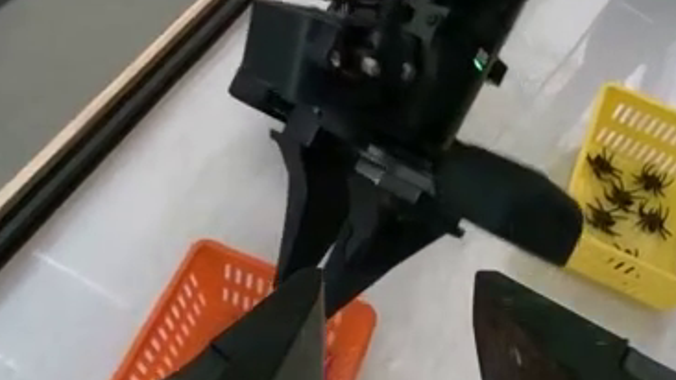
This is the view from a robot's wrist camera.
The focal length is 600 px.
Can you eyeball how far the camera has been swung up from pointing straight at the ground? 33 degrees.
